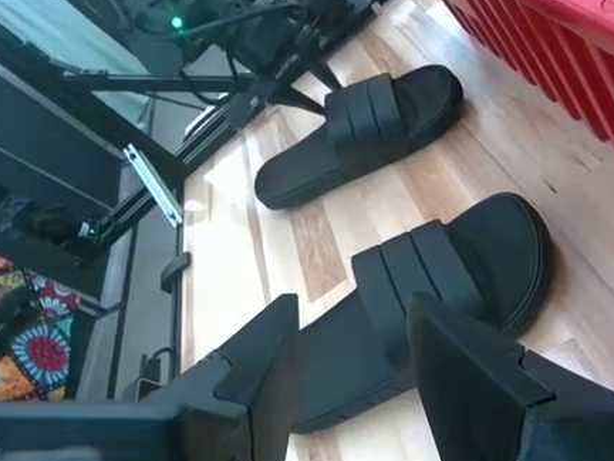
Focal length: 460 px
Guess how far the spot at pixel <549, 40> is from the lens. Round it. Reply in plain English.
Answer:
27cm or so.
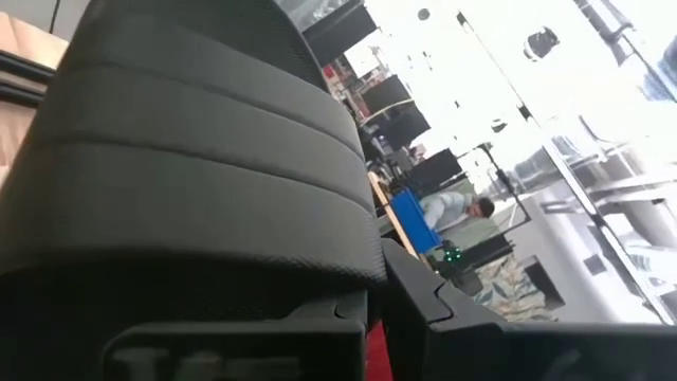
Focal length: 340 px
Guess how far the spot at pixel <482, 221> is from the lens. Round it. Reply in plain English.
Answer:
361cm or so.
